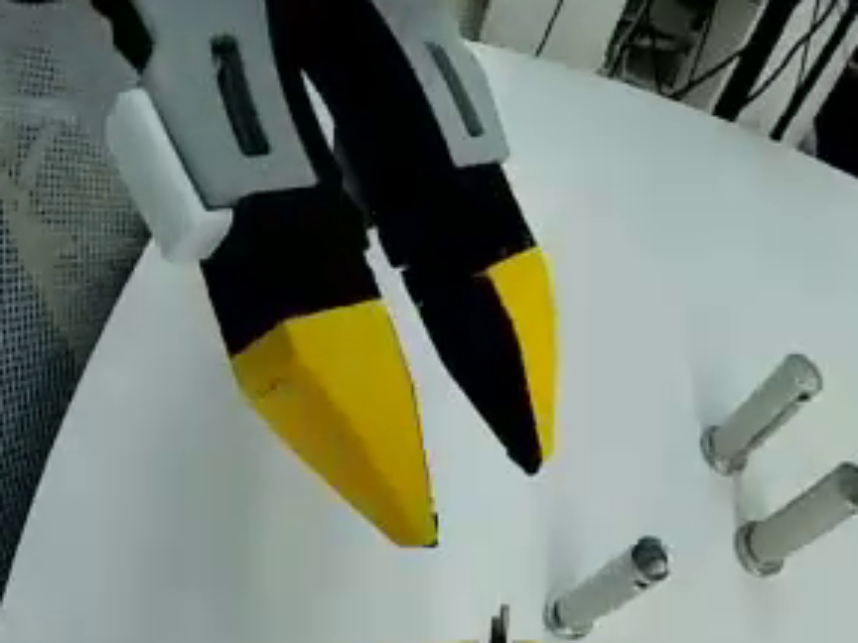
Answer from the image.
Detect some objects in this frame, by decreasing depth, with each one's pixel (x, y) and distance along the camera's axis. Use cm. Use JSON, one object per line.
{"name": "silver metal cylinder", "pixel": [793, 382], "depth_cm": 22.2}
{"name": "silver metal cylinder", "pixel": [573, 614], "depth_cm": 19.5}

